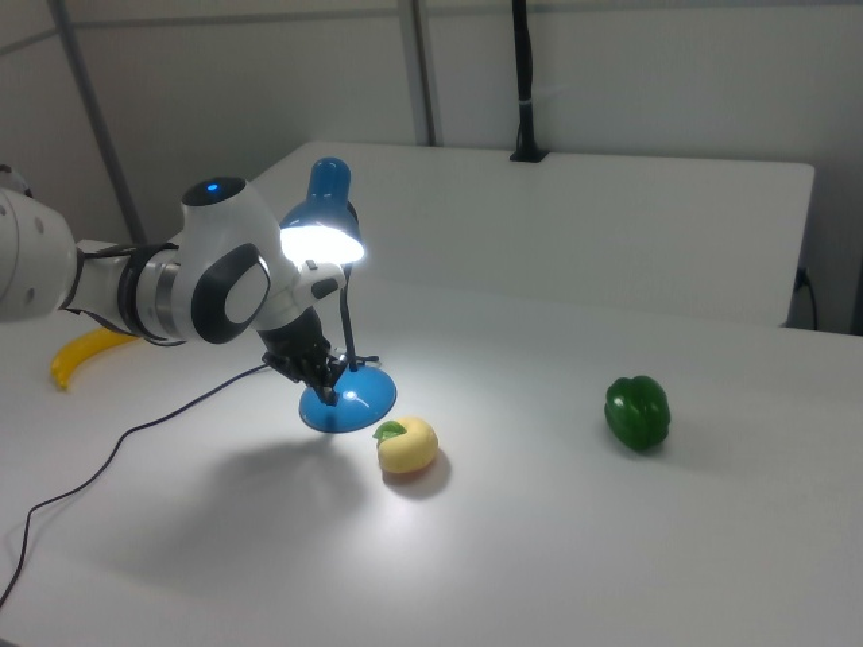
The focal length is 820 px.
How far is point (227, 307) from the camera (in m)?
0.829
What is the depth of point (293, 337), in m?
0.978
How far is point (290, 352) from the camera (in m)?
0.992
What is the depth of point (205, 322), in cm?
82.2
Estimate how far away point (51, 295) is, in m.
0.646
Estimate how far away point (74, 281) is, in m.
0.671
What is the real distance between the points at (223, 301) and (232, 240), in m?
0.069
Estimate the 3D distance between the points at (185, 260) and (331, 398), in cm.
33.0
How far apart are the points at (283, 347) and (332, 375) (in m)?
0.084
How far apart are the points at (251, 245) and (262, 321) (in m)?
0.111
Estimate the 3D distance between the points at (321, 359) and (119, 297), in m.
0.263
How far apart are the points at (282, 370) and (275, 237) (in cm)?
23.2
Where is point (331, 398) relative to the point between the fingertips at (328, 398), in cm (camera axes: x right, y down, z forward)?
0.6, -0.2, -1.7
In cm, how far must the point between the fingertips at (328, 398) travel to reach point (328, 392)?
2.7
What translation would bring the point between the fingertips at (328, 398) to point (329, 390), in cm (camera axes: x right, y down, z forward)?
0.5, -1.3, -2.6
